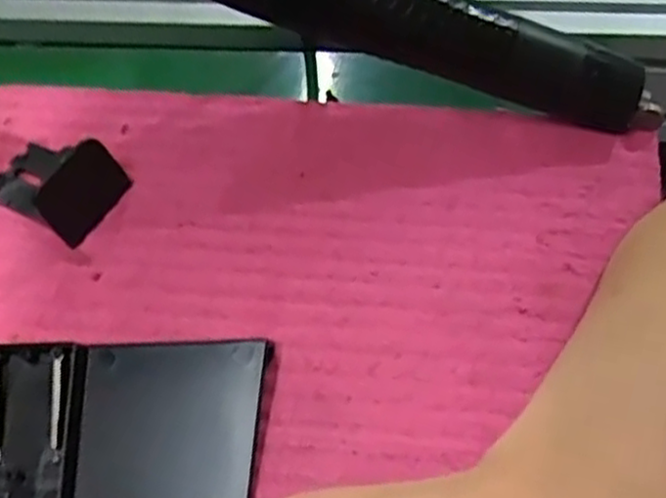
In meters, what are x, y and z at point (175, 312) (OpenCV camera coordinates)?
(-0.062, 0.025, 0.304)

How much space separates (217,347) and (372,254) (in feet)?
0.244

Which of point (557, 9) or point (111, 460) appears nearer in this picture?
point (111, 460)

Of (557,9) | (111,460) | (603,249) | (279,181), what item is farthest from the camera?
(557,9)

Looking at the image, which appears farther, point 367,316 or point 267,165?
point 267,165

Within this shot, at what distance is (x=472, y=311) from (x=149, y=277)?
13.2 centimetres

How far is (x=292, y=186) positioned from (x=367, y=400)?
10.5 centimetres

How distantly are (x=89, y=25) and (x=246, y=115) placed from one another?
122 millimetres

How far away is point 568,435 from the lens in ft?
0.641

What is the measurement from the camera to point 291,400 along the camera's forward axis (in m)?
0.282

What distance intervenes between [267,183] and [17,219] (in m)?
0.106

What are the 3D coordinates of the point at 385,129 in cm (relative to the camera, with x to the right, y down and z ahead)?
(2.4, -5.4, 34.3)

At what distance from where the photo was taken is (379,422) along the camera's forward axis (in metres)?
0.271

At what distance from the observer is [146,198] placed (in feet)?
1.107

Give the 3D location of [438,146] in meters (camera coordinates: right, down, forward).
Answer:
(0.047, -0.046, 0.336)

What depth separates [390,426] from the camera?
0.270 meters

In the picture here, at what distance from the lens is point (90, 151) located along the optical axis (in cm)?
32.1

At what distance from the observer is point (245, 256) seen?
1.040 ft

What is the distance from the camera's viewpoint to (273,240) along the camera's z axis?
1.048 feet

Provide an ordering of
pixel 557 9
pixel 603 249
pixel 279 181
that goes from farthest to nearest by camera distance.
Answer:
pixel 557 9 → pixel 279 181 → pixel 603 249

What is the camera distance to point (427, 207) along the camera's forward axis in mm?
319
